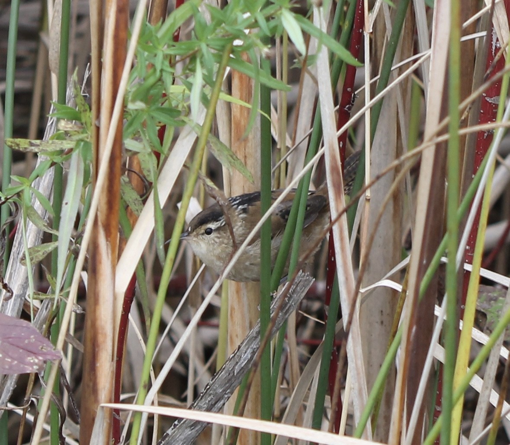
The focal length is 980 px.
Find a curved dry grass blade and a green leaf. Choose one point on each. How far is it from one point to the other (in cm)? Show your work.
Curved dry grass blade: at (341, 227), depth ≈ 53.2 cm
Green leaf: at (69, 213), depth ≈ 48.0 cm
Difference in the image plane ≈ 13.8 cm
Depth difference = 53.2 − 48.0 = 5.2 cm
Total distance = √(difference in the image plane² + depth difference²) = √(13.8² + 5.2²) = 14.7 cm
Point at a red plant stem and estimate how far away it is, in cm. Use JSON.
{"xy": [483, 146], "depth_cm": 63.0}
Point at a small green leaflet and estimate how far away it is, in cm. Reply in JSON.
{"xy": [222, 153], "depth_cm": 49.6}
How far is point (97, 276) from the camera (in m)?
0.473
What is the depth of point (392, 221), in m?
0.730
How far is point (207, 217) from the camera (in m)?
0.899
